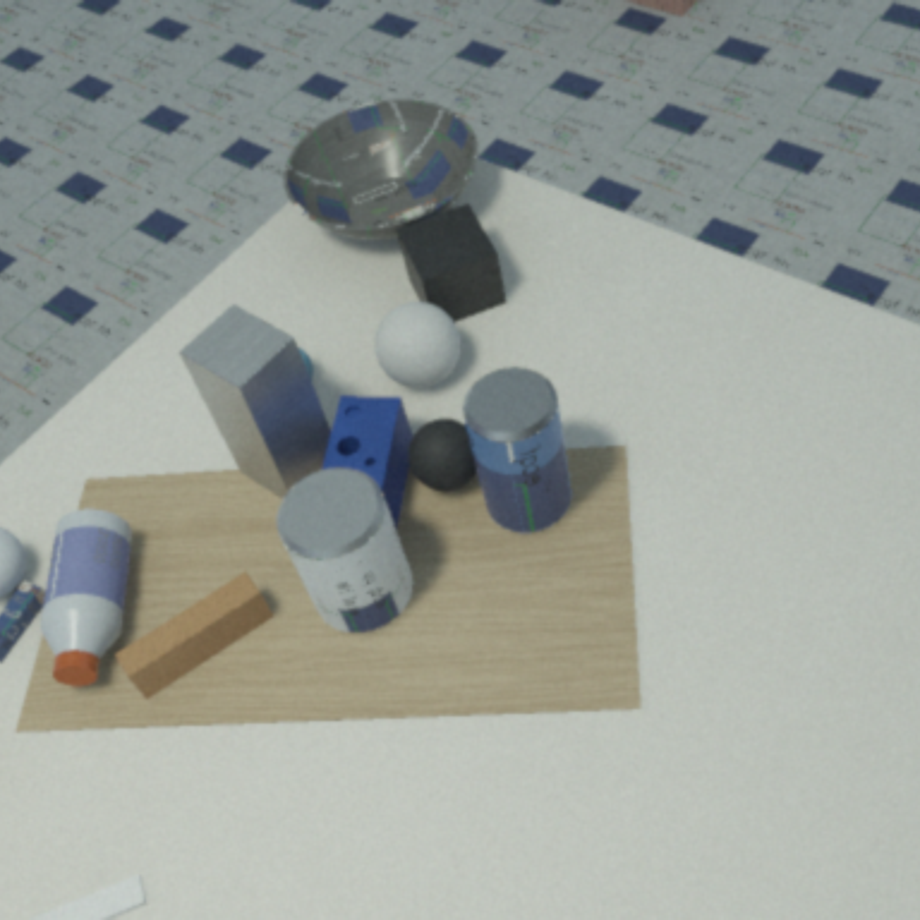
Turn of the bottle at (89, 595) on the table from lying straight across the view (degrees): 86
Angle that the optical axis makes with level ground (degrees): 52
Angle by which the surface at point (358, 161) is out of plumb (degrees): 46
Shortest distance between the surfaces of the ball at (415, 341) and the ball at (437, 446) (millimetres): 52
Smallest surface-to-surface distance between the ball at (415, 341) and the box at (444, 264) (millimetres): 13
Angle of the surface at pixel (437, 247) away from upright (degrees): 90
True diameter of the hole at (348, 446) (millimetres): 19
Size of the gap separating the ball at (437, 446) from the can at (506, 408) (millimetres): 6
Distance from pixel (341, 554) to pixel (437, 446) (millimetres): 143
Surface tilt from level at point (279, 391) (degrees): 90
